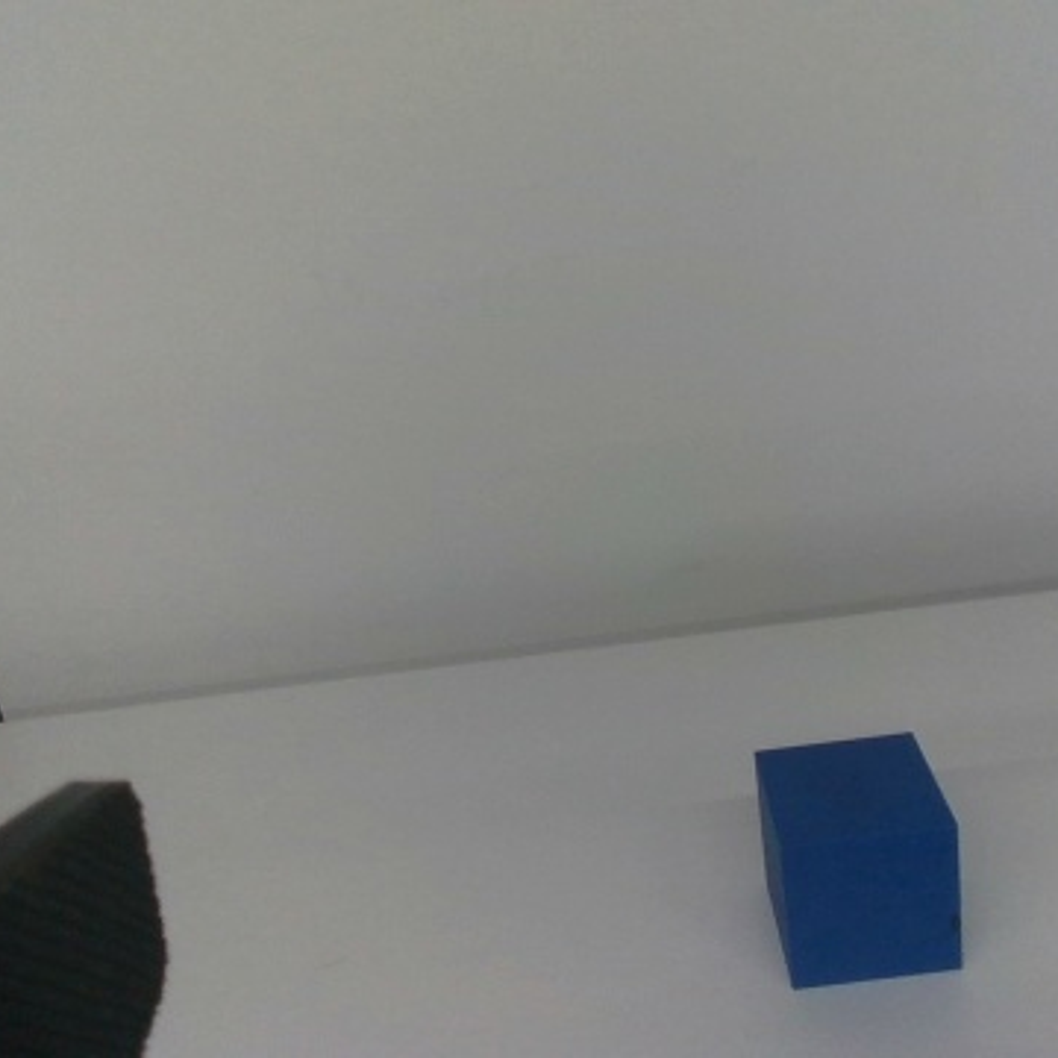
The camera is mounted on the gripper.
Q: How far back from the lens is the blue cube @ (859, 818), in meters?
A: About 0.376 m.
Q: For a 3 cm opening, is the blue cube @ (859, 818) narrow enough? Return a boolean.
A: False
